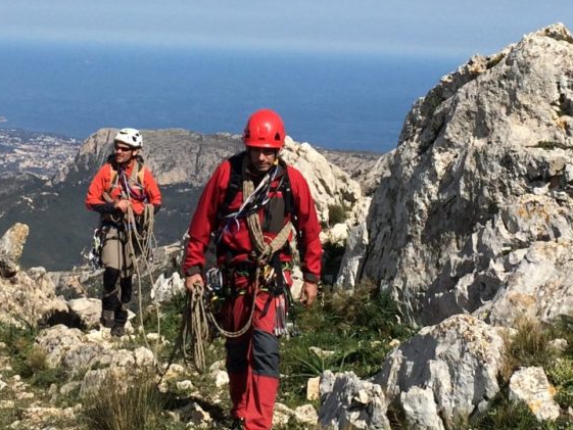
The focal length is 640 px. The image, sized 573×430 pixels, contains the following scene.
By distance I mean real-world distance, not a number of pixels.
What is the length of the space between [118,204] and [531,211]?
6.34m

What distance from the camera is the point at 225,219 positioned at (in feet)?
20.7

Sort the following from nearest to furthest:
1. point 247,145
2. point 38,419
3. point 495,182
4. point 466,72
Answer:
point 247,145 < point 38,419 < point 495,182 < point 466,72

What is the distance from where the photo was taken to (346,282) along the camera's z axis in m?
12.0

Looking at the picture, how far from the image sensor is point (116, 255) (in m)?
10.9

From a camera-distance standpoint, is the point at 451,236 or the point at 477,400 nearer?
the point at 477,400

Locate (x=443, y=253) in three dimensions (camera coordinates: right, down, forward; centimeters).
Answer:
(243, 60, 1000)

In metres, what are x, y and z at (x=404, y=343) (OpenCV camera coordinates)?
(1.13, 1.23, 6.18)

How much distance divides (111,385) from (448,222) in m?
5.90

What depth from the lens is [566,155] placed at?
9.37 meters

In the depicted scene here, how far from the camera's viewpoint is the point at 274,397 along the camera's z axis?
6204 millimetres

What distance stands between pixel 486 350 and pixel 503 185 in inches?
186

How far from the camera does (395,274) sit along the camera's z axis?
1072 cm

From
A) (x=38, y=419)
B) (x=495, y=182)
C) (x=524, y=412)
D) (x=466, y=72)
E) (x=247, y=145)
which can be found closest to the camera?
(x=524, y=412)

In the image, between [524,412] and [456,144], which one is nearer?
[524,412]

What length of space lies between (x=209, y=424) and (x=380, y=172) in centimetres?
1721

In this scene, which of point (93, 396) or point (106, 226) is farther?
point (106, 226)

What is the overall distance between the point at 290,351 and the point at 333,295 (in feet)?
8.88

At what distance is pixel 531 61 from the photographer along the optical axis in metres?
10.2

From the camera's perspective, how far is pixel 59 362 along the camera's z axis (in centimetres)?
962

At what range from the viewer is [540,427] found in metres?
4.86

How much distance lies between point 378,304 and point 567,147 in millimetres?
3727

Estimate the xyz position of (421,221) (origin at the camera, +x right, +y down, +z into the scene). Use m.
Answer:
(2.20, 0.10, 10.59)
